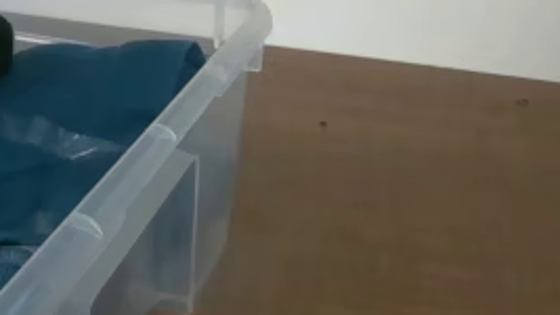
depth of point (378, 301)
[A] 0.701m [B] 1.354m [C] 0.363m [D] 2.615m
[C] 0.363m
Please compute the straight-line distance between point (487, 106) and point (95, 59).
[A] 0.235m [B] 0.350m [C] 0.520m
[B] 0.350m
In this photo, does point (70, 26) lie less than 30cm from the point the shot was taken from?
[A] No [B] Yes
[A] No
